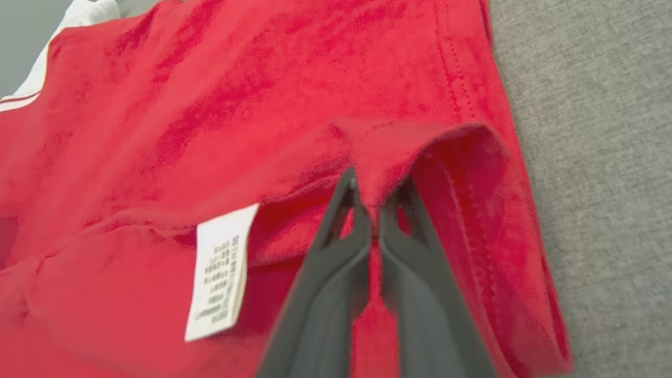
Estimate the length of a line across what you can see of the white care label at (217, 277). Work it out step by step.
True size ≈ 3.4 cm
Opposite edges: (208, 335), (228, 213)
Size in pixels = √((228 − 208)² + (335 − 213)²) = 124 px
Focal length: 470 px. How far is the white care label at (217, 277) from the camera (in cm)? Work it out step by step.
Depth = focal length × true size ÷ size in pixels = 470 × 3.4 ÷ 124 = 12.9 cm
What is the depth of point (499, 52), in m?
0.16
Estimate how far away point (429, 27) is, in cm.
16.9
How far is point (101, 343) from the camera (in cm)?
15.8
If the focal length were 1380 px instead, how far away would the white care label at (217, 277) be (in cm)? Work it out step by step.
Depth = focal length × true size ÷ size in pixels = 1380 × 3.4 ÷ 124 = 37.8 cm
